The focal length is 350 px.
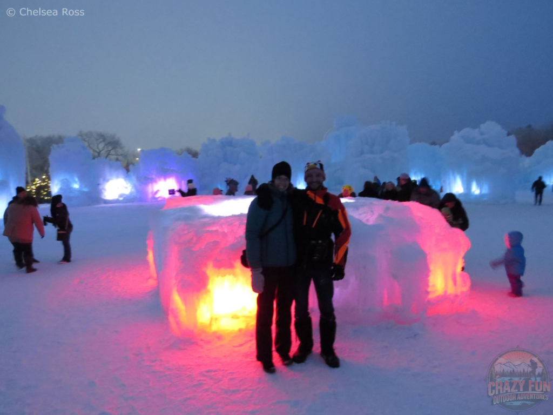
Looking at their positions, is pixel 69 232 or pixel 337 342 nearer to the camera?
pixel 337 342

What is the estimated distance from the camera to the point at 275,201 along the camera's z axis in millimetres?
3215

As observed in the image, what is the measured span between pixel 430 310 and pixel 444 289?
45 centimetres

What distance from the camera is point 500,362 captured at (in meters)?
3.27

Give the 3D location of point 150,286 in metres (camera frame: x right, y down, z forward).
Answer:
(-2.19, 1.38, 6.13)

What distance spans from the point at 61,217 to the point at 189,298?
584 cm

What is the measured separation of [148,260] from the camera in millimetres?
7406

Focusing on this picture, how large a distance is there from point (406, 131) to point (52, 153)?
2831cm

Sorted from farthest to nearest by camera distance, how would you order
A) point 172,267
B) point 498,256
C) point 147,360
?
point 498,256 > point 172,267 > point 147,360

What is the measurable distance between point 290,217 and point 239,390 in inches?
60.5

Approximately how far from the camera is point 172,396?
114 inches

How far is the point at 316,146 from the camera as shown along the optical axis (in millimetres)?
36250

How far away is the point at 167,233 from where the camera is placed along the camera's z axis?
15.0 feet

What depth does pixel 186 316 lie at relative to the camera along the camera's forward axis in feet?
13.0

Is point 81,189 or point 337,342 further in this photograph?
point 81,189

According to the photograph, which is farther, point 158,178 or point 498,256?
point 158,178

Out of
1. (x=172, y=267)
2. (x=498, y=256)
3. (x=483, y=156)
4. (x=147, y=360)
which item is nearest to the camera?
(x=147, y=360)

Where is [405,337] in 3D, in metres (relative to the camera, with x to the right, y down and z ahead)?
(1.41, 1.43, 3.85)

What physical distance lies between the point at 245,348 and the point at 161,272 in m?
1.88

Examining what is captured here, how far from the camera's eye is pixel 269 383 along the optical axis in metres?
3.04

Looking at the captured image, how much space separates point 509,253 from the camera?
198 inches

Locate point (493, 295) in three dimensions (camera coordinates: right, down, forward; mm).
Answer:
(3163, 1277, 5125)

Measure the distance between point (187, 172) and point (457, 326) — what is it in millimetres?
33545
